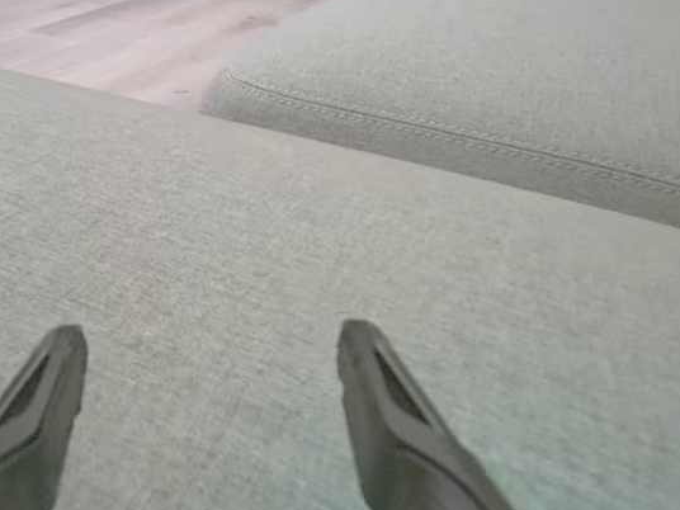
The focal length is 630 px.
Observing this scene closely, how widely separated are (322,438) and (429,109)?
0.350 metres

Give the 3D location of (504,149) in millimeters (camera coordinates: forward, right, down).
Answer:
(429, 100, -66)

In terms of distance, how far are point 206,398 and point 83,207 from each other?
0.294 feet

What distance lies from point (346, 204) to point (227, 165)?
48 mm

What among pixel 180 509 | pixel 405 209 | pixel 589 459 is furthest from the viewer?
pixel 405 209

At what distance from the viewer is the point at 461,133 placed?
43.4 cm

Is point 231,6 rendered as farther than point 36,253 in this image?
Yes

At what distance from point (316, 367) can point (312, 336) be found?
1.0 cm

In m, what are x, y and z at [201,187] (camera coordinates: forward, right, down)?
(0.211, -0.047, -0.023)

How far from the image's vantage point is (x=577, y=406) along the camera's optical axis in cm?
15.0

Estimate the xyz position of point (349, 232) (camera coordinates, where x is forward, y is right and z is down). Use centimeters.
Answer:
(20.1, 0.2, -0.7)

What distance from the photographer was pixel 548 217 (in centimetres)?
24.6

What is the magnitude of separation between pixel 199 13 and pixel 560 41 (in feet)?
5.326

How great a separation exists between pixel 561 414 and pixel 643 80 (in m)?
0.391

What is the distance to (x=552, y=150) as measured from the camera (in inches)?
16.76

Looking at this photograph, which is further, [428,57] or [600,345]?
[428,57]

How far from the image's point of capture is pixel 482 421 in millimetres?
139

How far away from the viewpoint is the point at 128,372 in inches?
5.07

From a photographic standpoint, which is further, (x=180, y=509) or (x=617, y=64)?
(x=617, y=64)

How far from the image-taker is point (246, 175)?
0.230 meters

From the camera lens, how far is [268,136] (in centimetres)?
28.0

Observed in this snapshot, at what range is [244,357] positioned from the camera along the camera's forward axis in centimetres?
14.0

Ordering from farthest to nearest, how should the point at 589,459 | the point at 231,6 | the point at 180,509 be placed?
1. the point at 231,6
2. the point at 589,459
3. the point at 180,509
